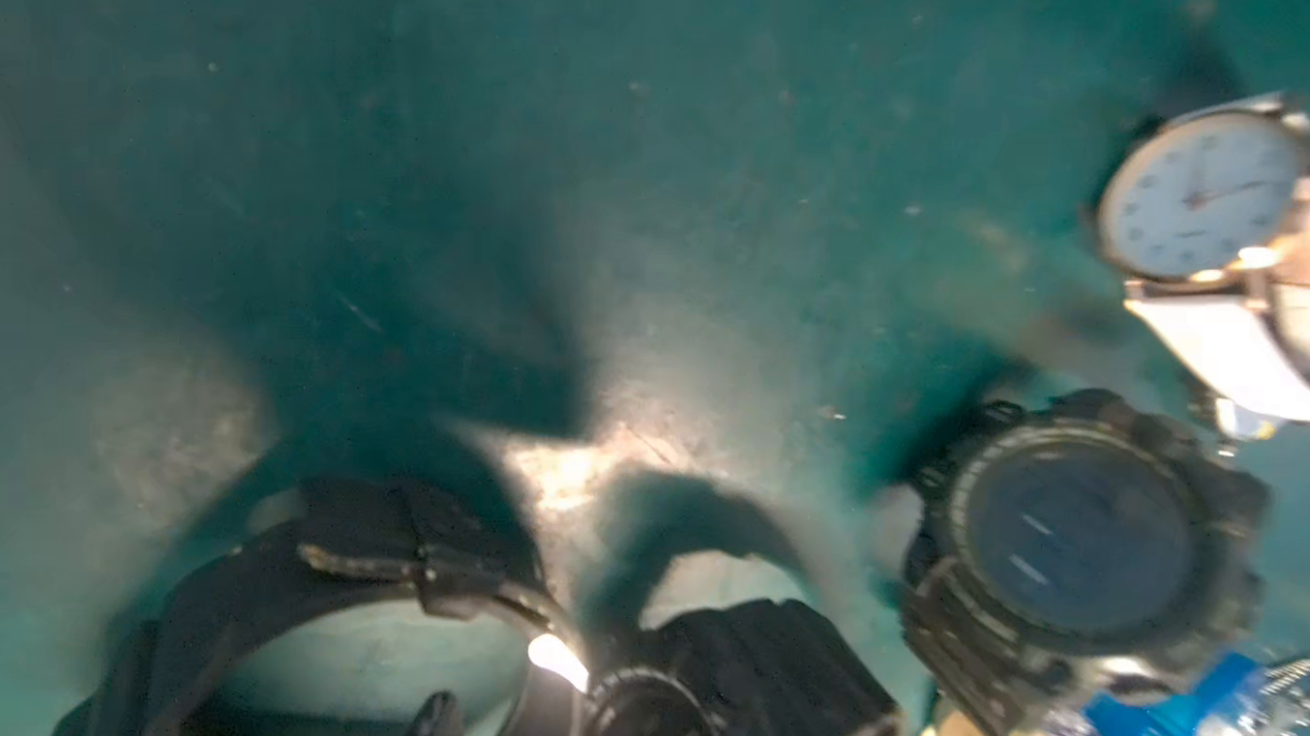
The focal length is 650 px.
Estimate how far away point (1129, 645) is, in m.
0.106
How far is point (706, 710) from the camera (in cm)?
11.0
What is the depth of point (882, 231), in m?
0.119
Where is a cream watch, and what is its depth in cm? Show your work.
Location: (1236, 239)
Endpoints: (1193, 112), (1298, 421)
Span in pixels = √((1298 - 1193)² + (421 - 112)²) = 326 px
Actual span ≈ 6.3 cm
Distance from the camera = focal length · actual span / span in pixels = 650 · 6.3 / 326 = 12.6 cm
